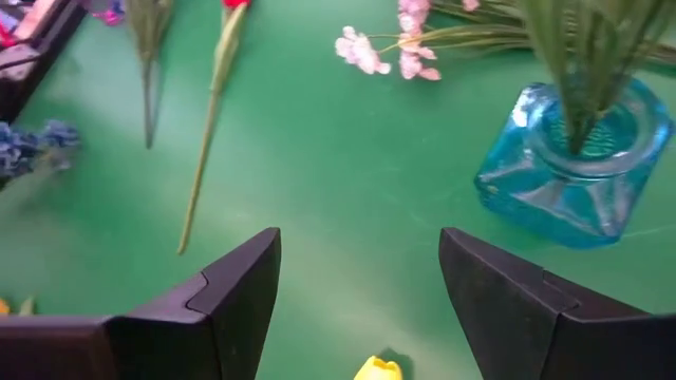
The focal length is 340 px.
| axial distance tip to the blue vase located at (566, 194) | 5 cm. |
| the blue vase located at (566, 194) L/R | Right. |
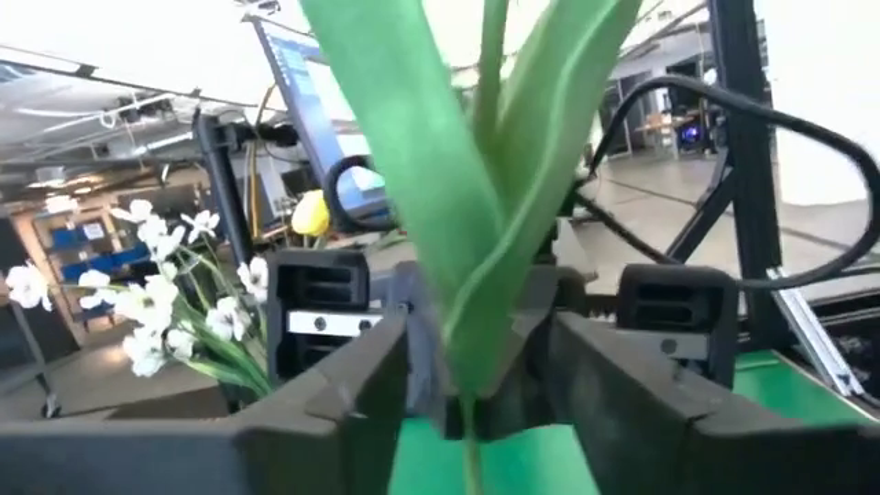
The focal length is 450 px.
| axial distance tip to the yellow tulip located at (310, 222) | 31 cm. |
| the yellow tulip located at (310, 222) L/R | Left. |
